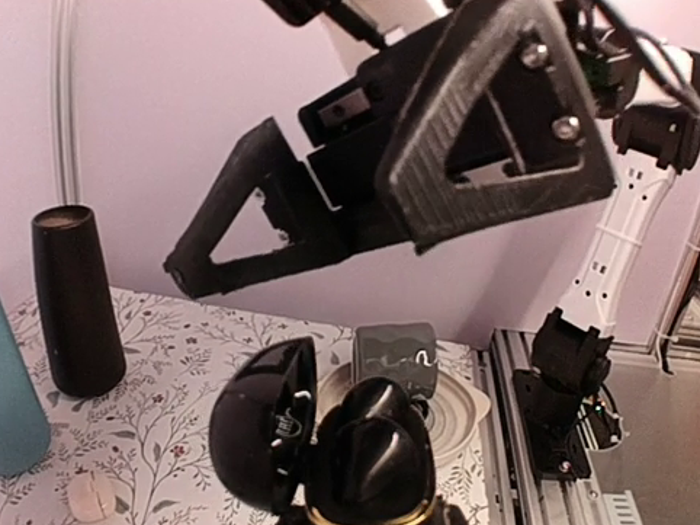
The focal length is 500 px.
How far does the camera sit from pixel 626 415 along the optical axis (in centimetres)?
56.9

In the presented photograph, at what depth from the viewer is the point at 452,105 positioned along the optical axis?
0.328 feet

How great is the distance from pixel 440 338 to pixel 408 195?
712mm

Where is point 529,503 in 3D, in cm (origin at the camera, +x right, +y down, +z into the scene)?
(18.1, 24.4, 43.9)

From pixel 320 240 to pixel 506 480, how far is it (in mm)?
402

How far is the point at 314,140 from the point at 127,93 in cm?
62.4

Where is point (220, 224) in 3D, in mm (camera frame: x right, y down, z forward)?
(-45, -13, 167)

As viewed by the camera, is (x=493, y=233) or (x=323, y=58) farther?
(x=493, y=233)

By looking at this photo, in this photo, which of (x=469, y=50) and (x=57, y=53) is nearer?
(x=469, y=50)

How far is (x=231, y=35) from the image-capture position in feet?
2.085

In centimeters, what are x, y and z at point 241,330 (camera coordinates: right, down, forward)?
(-15.4, 9.7, 69.1)

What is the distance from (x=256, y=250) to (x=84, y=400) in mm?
347

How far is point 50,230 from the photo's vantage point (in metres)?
0.440

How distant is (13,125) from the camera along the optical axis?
0.605 meters

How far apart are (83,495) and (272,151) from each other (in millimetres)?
376

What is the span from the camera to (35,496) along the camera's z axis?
37.8 centimetres

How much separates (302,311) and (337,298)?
62mm

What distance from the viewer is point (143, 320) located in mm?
685

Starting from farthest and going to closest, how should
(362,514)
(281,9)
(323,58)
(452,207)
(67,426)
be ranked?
(323,58), (67,426), (281,9), (452,207), (362,514)

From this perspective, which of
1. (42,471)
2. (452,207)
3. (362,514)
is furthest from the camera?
(42,471)

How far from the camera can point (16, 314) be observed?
0.649m

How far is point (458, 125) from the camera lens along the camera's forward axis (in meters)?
0.100

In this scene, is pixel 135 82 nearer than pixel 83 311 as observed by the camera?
No
